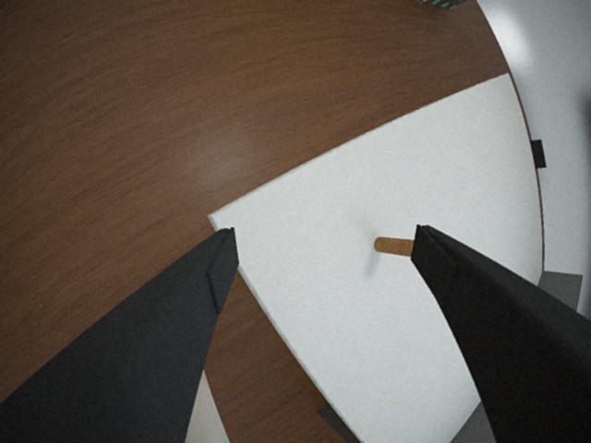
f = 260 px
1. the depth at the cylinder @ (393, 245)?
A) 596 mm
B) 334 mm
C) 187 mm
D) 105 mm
B
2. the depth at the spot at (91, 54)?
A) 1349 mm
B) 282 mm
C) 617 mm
C
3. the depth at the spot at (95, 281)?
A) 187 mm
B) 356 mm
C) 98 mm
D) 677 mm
D
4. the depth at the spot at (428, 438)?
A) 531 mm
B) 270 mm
A
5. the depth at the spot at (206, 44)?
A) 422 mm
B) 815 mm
B
